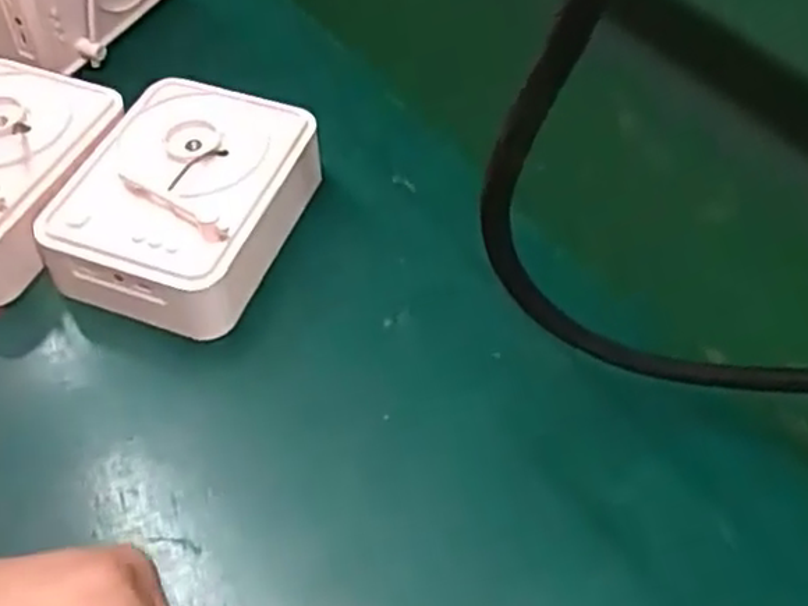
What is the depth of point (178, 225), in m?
0.43
